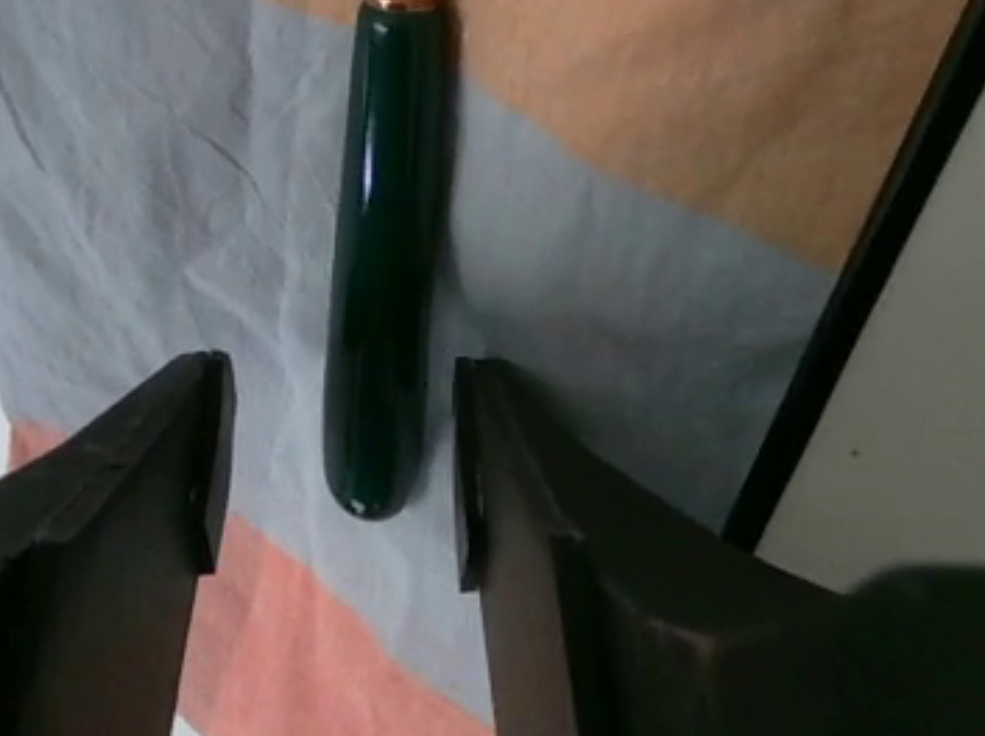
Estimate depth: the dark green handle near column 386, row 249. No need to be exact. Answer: Looks like 0.14 meters.
